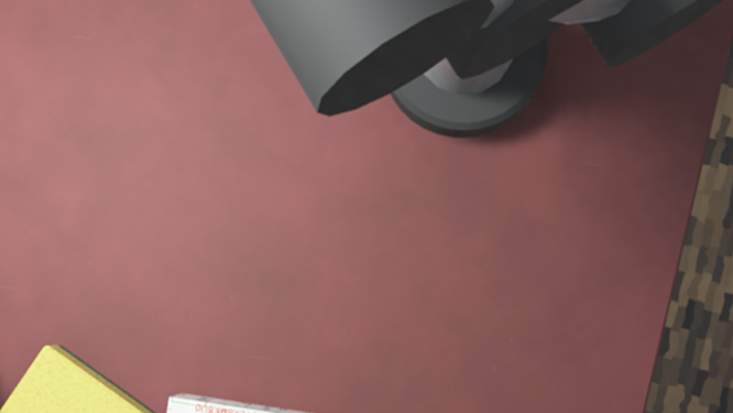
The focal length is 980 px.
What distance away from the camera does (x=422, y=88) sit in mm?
639

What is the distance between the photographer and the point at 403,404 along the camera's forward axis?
0.650 meters

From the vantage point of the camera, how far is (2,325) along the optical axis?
669 mm

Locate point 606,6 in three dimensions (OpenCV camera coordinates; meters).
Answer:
(0.122, -0.102, 0.502)

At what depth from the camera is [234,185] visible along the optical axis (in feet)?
2.207

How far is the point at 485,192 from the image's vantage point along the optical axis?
0.664 metres

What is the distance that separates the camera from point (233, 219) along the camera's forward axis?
670 millimetres

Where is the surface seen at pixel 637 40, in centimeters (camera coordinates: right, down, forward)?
(14.3, -8.7, 52.1)

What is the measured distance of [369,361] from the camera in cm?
65.5

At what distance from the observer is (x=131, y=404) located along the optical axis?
635 millimetres

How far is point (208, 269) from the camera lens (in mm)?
667
